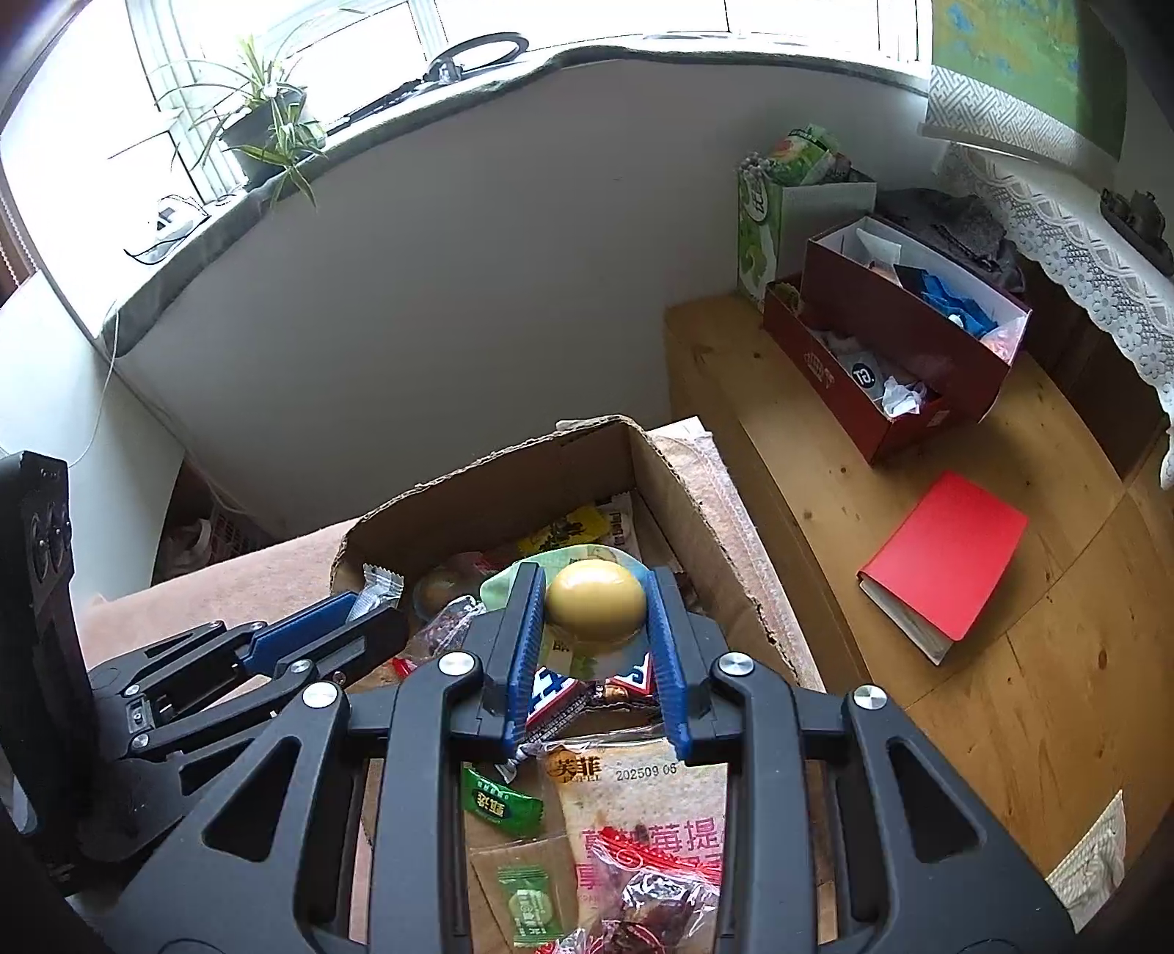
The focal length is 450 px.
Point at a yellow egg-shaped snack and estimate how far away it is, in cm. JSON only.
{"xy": [596, 601], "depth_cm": 10.9}
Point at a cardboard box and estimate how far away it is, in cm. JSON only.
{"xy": [866, 306], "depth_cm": 47.6}
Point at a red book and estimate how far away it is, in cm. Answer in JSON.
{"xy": [943, 561], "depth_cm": 37.7}
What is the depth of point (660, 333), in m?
0.791
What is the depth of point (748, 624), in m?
0.160
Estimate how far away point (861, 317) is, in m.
0.495
